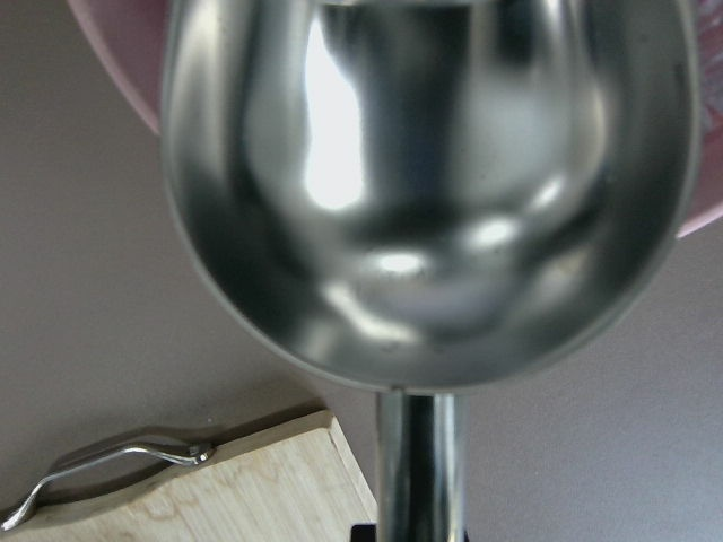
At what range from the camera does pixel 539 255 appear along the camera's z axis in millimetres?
104

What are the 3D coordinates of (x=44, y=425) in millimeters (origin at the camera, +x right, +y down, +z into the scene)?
(-157, 77, 256)

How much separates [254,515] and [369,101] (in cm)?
20.9

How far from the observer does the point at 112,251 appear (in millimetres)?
232

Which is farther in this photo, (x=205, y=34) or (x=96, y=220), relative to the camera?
(x=96, y=220)

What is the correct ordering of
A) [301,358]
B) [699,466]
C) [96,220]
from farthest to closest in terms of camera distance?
[699,466] > [96,220] > [301,358]

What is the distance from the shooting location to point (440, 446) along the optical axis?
92 millimetres

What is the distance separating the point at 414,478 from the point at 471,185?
0.06 meters

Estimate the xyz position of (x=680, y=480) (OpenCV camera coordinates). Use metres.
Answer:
(0.155, 0.103, 0.254)

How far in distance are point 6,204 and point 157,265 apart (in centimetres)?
7.0

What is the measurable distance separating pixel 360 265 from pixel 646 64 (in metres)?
0.07

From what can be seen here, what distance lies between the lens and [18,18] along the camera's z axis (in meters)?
0.21

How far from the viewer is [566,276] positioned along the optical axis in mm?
101

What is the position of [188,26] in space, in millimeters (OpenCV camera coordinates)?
(-35, -49, 105)

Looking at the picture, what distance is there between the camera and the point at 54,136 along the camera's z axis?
0.720 ft

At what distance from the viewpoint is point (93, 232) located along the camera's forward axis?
0.754 ft

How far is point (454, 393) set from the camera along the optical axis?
94 mm

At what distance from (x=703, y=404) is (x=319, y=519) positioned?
0.19 m

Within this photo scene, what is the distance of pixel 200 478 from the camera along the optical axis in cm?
24.1

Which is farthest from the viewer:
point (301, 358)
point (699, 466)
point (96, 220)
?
point (699, 466)

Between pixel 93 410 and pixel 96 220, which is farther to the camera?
pixel 93 410

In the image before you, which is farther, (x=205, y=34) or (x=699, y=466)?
(x=699, y=466)
